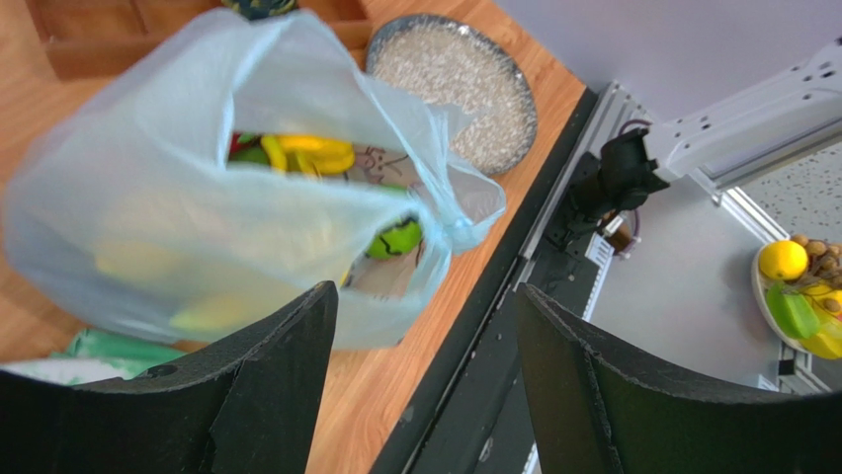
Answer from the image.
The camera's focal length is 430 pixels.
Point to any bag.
(198, 218)
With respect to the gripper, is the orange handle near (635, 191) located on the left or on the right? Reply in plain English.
I don't see the orange handle anywhere in the frame.
